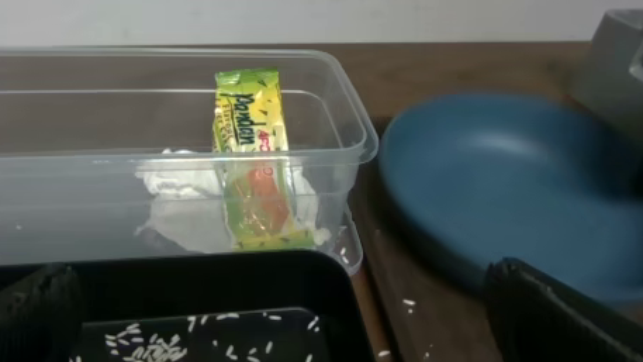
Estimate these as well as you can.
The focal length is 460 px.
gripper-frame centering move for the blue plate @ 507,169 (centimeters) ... 18.7 right, 12.8 down
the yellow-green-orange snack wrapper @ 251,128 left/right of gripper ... left
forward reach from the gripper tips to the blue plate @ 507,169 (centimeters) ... 25.0
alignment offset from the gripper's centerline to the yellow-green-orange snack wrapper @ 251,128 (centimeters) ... 2.0 left, 7.0 down
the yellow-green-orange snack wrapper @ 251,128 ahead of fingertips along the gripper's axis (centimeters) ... 21.0
